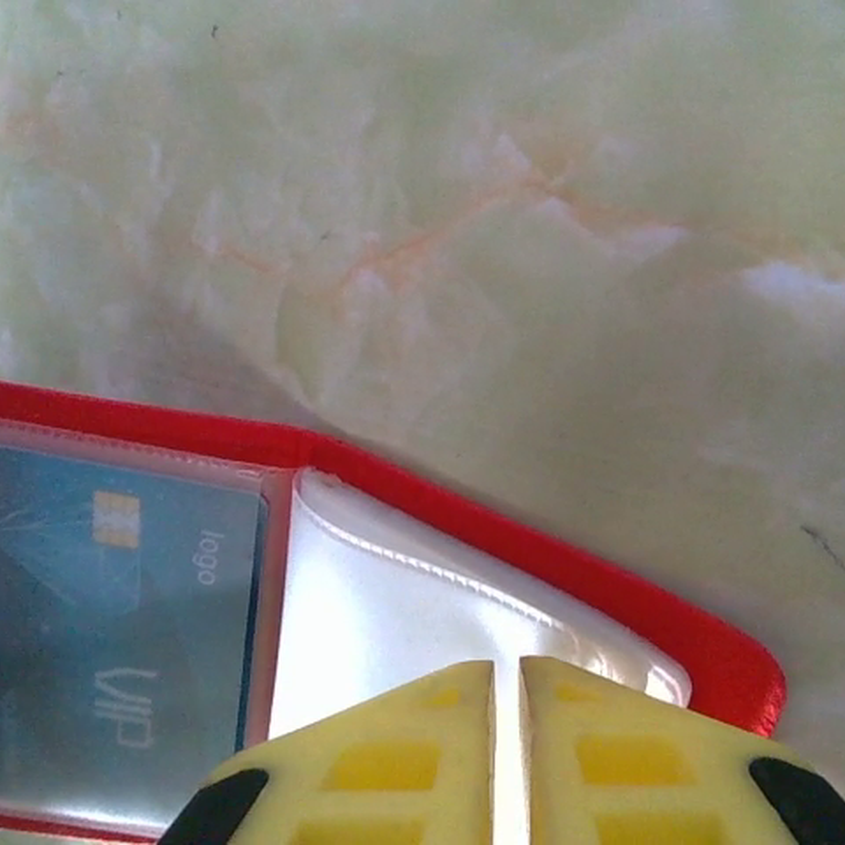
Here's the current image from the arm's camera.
Could you estimate how far the blue credit card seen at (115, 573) is from the fingertips of the gripper in cm? Round it. -> The Euclidean distance from the gripper fingertips to the blue credit card is 8 cm.
